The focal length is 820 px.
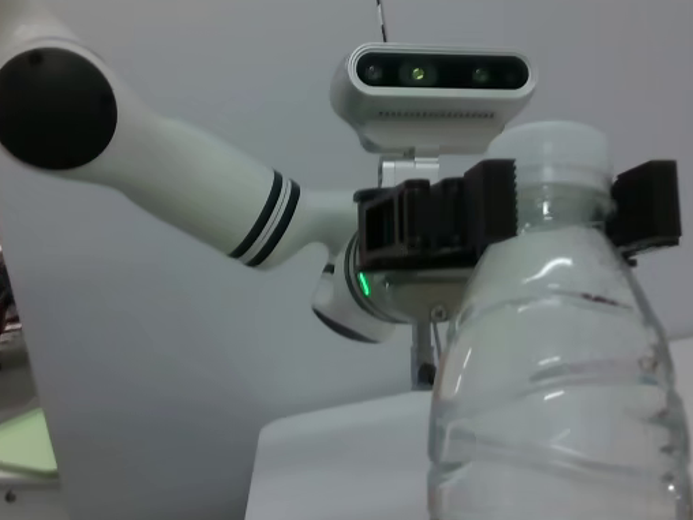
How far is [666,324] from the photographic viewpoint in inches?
33.95

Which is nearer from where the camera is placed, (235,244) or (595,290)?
(595,290)

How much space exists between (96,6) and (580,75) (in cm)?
47.6

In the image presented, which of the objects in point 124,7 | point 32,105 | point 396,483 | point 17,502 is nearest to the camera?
point 32,105

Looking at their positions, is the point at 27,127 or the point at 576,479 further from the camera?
the point at 27,127

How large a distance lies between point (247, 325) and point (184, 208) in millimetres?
432

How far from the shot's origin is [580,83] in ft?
2.699

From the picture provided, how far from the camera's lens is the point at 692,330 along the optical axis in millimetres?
861

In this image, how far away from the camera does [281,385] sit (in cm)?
85.3

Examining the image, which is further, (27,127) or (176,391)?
(176,391)

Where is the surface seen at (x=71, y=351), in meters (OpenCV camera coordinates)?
(-0.272, 0.091, 0.832)

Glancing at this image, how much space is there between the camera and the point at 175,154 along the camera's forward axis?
1.352 feet

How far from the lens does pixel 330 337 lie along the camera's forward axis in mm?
845

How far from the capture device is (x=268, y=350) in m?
0.847

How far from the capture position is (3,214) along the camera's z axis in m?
0.805

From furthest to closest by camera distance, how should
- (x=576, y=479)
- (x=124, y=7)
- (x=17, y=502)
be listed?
1. (x=17, y=502)
2. (x=124, y=7)
3. (x=576, y=479)

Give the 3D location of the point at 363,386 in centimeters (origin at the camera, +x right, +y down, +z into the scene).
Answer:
(1.8, 13.1, 85.7)

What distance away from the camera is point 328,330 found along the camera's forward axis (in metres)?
0.845

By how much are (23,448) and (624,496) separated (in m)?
1.758

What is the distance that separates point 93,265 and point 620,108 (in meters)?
0.546

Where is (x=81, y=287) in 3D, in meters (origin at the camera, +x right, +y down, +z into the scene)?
(-0.261, 0.027, 0.822)

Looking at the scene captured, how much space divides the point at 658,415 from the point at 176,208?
276 mm

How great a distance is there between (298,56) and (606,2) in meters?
0.308
